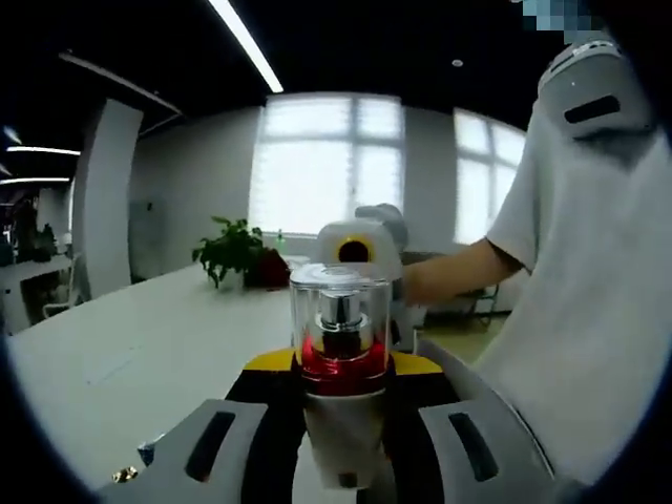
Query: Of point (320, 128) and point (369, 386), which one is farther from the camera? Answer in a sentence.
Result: Of point (369, 386) and point (320, 128), the one farther from the camera is point (320, 128).
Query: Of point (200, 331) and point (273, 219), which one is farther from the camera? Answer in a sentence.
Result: Of point (273, 219) and point (200, 331), the one farther from the camera is point (273, 219).
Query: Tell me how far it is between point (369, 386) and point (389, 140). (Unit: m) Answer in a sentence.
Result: A string stretched from point (369, 386) to point (389, 140) would measure 2.70 m.
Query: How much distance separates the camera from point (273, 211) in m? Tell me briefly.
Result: The picture puts point (273, 211) at a depth of 2.52 m.
